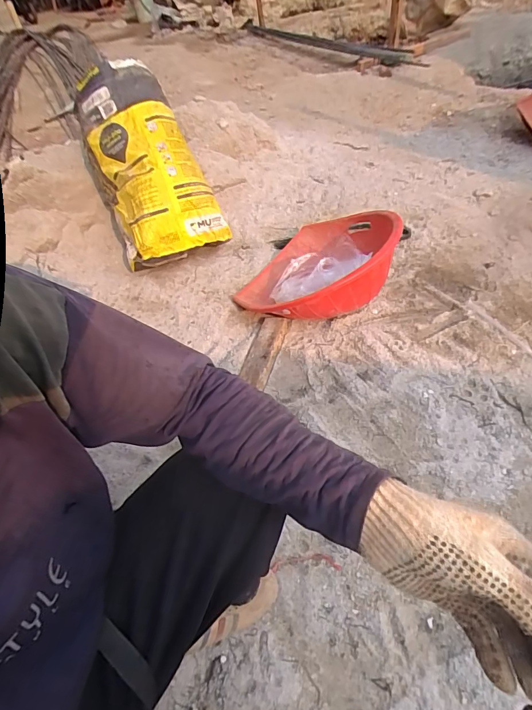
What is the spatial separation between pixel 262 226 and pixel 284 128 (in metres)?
1.254

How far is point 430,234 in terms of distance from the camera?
1204 millimetres

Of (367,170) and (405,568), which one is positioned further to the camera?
(367,170)

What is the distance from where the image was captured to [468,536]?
0.815 ft

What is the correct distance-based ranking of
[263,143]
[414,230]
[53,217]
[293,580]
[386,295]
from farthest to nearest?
1. [263,143]
2. [53,217]
3. [414,230]
4. [386,295]
5. [293,580]

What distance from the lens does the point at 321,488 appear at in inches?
12.11

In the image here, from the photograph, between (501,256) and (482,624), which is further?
(501,256)

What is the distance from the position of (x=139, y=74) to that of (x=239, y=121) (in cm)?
51.8

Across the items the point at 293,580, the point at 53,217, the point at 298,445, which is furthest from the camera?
the point at 53,217

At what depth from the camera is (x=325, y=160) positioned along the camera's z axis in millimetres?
1743

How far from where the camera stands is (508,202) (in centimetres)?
131.4

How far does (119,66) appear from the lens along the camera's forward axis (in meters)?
1.352

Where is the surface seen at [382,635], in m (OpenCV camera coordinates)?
(0.174, 0.418, 0.583)

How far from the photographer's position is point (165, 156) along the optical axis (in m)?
1.260

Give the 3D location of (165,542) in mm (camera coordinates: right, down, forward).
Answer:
(-107, 201, 418)

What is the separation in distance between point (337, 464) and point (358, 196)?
136.4 centimetres

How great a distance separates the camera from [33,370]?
0.255 meters

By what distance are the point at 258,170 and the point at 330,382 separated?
1.191 meters

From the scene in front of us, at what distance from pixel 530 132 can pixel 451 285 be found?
101.0 centimetres

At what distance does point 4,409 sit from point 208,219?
116.1cm

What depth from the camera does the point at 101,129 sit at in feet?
4.330

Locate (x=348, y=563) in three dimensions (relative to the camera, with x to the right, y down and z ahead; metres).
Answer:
(0.138, 0.347, 0.650)

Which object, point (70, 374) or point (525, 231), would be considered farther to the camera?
point (525, 231)
